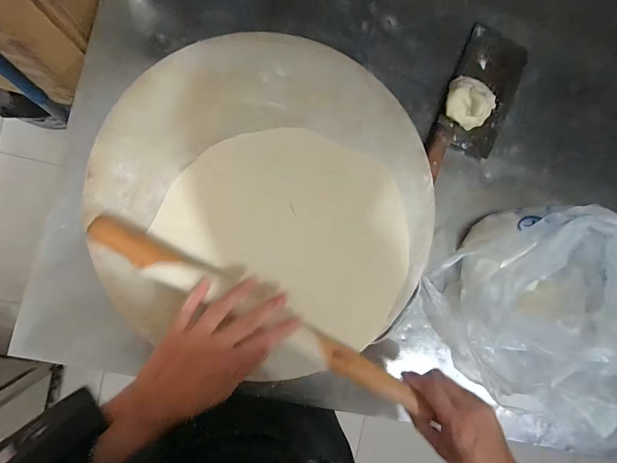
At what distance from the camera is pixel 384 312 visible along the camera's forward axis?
36.8cm

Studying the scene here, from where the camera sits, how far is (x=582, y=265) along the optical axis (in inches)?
18.01

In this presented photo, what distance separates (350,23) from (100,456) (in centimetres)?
59.1

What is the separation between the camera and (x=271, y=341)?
0.321 metres

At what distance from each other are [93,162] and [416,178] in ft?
1.127

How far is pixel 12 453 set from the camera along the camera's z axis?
208 millimetres

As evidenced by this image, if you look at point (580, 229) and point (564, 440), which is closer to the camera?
point (580, 229)

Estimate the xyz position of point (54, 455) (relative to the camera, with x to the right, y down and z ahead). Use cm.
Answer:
(-17.3, 15.3, 22.0)

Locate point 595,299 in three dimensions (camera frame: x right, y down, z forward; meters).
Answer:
(0.391, 0.092, 0.440)

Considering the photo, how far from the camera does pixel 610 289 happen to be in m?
0.422

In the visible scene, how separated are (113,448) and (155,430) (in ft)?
0.102

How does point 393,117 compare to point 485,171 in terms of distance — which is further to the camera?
point 485,171

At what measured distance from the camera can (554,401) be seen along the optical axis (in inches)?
18.91

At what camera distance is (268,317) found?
321 mm

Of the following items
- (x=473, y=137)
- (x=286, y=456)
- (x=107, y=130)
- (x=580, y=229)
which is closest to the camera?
(x=107, y=130)

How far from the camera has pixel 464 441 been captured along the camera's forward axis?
317 millimetres

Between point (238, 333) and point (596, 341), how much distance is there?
0.460 meters

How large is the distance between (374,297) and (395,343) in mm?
180

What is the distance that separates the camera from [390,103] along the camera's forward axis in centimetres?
36.8

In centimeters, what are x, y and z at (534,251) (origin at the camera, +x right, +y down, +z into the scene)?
(25.2, 2.3, 35.9)

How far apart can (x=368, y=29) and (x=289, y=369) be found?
49.6cm

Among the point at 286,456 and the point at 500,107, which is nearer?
the point at 286,456

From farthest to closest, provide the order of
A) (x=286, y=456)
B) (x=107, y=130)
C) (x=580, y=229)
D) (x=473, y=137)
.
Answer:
(x=473, y=137)
(x=286, y=456)
(x=580, y=229)
(x=107, y=130)
